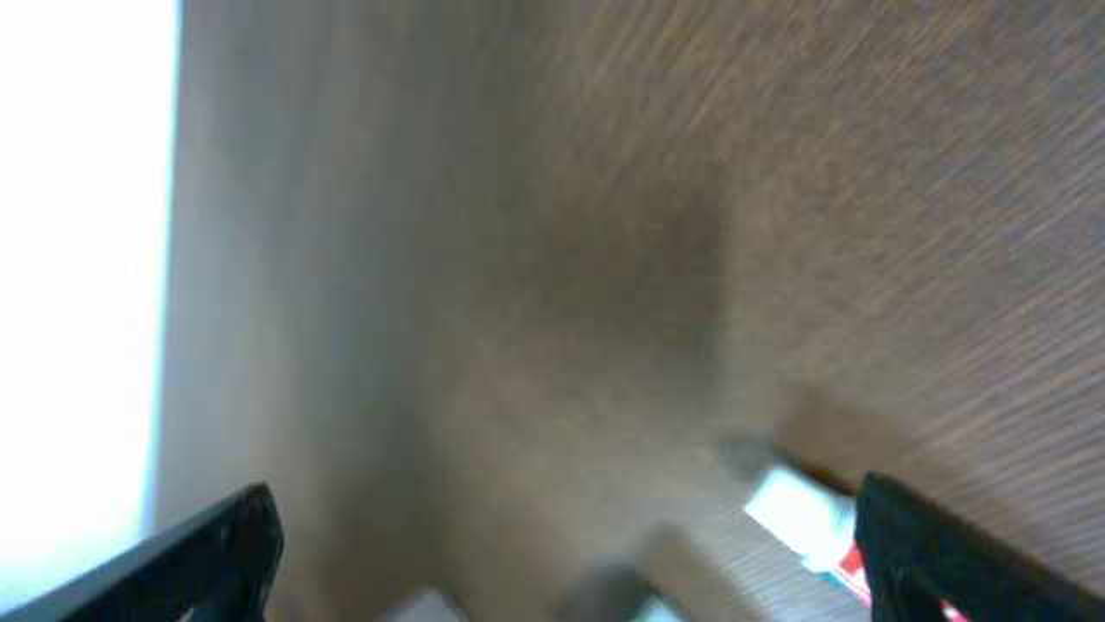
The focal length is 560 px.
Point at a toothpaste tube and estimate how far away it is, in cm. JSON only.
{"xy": [807, 515], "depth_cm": 14.8}
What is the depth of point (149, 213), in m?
0.362
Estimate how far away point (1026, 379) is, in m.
0.126
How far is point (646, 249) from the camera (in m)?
0.171
